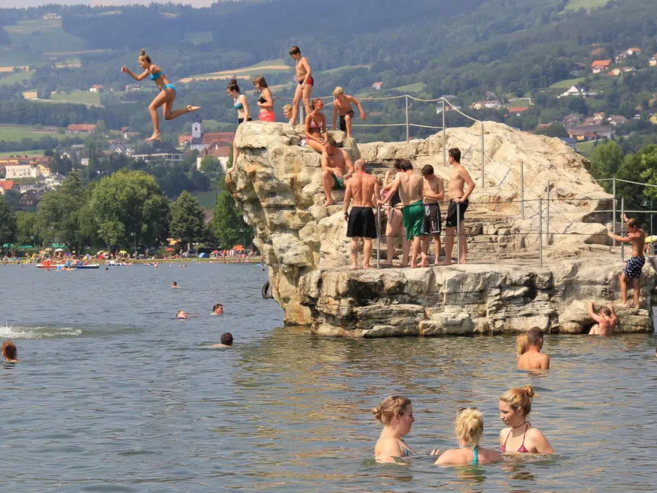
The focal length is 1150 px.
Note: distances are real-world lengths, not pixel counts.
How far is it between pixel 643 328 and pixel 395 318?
522 cm

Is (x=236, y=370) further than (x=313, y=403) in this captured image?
Yes

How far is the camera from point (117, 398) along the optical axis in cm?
1730

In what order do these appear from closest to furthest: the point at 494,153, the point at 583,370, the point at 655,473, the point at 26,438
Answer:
the point at 655,473 → the point at 26,438 → the point at 583,370 → the point at 494,153

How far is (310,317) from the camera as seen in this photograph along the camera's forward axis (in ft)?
92.9

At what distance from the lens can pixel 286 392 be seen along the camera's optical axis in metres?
17.3

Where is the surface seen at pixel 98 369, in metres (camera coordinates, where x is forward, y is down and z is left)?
(21.21, 2.28, 4.26)

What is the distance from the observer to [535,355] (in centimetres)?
1806

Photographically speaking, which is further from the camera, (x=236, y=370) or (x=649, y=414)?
(x=236, y=370)

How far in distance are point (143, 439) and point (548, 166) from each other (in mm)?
17605

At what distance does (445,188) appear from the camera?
93.4ft

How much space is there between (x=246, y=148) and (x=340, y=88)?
2.96m

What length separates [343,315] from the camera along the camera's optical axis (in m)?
23.2

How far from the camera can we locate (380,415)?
11744 millimetres

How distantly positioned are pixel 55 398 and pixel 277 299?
44.0 feet

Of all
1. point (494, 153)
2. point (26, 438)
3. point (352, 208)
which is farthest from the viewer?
point (494, 153)

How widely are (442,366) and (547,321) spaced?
16.3 ft

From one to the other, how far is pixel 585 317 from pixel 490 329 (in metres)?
1.97

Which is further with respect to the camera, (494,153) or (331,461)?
(494,153)

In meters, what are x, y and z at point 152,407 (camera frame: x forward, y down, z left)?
(16.42, 2.30, 2.52)

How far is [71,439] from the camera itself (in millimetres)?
13968

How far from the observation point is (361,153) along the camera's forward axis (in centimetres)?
3144

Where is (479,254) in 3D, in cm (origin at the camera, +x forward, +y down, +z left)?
(2609, 17, -344)
